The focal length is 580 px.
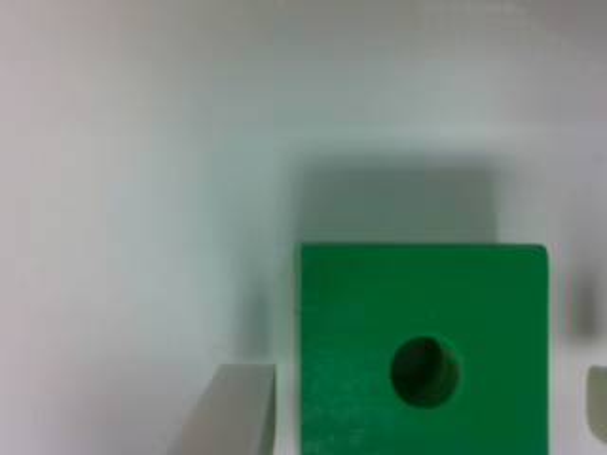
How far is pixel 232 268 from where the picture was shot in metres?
0.165

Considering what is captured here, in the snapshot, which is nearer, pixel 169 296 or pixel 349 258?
pixel 349 258

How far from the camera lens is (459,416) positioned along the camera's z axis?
0.457 feet

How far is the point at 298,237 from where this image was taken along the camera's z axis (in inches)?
6.57

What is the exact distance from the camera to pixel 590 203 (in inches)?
6.78

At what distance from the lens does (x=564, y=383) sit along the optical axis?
0.563 feet

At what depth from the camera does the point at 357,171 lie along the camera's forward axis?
0.551 ft

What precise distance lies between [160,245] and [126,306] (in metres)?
0.019

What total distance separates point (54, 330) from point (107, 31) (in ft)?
0.278

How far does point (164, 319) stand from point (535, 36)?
0.135 m

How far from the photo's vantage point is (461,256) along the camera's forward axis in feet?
0.457

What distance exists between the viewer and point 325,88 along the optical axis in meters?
0.168

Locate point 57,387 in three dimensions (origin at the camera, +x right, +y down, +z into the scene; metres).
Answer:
(-0.068, 0.045, 0.162)

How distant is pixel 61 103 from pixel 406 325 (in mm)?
111

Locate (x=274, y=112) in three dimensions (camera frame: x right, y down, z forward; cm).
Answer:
(-0.9, -3.2, 16.7)

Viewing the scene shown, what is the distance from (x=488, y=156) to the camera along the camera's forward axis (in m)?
0.170

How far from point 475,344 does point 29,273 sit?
0.120 m

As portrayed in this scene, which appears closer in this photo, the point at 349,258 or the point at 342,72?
the point at 349,258

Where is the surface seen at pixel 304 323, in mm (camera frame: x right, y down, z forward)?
(0, 23, 137)

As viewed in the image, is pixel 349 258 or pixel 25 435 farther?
pixel 25 435

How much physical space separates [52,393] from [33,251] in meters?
0.040
